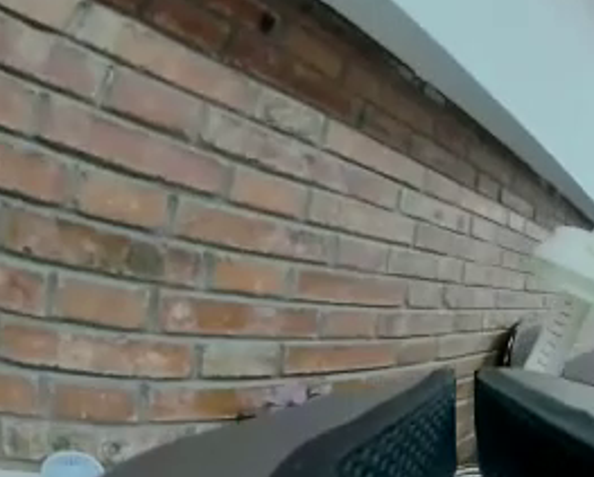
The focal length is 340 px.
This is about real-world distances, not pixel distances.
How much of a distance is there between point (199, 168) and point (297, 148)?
141 millimetres

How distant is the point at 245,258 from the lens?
491 mm

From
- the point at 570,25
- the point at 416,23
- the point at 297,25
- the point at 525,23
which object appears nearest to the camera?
the point at 416,23

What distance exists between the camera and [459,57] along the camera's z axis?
18.25 inches

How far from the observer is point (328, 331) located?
1.836 feet

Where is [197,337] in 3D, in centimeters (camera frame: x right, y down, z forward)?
(-13.1, 12.5, 46.8)

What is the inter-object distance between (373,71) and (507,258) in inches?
24.82

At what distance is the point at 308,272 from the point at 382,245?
0.500 ft

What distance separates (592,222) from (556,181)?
66.0 centimetres

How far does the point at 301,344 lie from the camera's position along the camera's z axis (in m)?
0.538

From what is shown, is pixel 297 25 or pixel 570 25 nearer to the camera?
pixel 297 25

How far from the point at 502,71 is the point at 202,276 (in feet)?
2.049

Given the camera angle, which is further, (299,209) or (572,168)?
(572,168)

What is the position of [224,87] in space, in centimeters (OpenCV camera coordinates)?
(-10.4, -19.2, 45.3)

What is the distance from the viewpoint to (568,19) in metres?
0.697

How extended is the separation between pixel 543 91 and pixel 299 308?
0.734 metres

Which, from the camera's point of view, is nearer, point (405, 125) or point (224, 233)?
point (224, 233)

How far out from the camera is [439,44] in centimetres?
44.2

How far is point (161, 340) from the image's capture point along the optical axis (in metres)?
0.447

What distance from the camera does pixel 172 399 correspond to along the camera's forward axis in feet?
1.489

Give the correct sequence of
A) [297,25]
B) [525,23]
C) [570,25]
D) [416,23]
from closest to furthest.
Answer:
[416,23] < [297,25] < [525,23] < [570,25]

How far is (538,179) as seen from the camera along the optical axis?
0.881 m

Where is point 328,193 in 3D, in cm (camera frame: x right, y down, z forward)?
(4.7, -7.0, 54.3)
